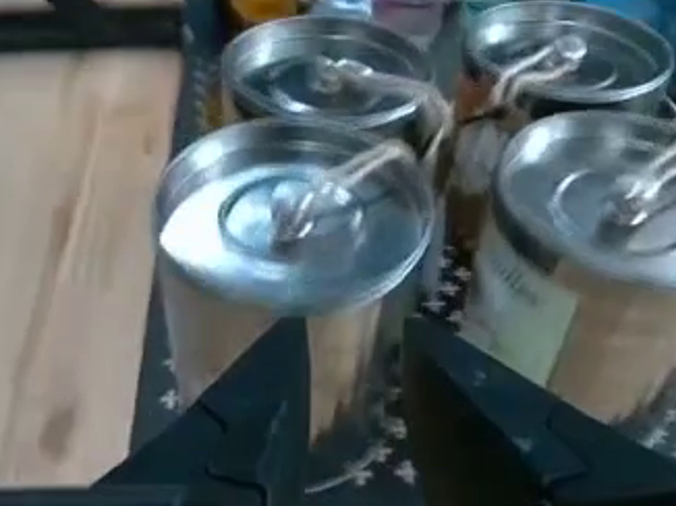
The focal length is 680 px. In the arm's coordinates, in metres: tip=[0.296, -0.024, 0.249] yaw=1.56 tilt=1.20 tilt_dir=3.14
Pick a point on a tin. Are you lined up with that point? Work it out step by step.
Tin: at (612, 278)
Going straight down, the gripper lands: below the image
Error right in the image ≈ 0.066 m
Error up in the image ≈ 0.047 m
Image right, in the arm's axes = (cos(yaw), sin(yaw)) = (cos(1.56), sin(1.56)) = (0.011, 1.000)
Image up, in the arm's axes = (-sin(yaw), cos(yaw)) = (-1.000, 0.011)
Move = error right × image right + error up × image up = 0.066 × (0.011, 1.000) + 0.047 × (-1.000, 0.011) = (-0.046, 0.067) m
New position = tip + move = (0.296, -0.024) + (-0.046, 0.067) = (0.250, 0.043) m
Distance to move = √((-0.046)² + 0.067²) = 0.081 m
Lined up (within 0.02 m)? 0.081 ≥ 0.02, so no
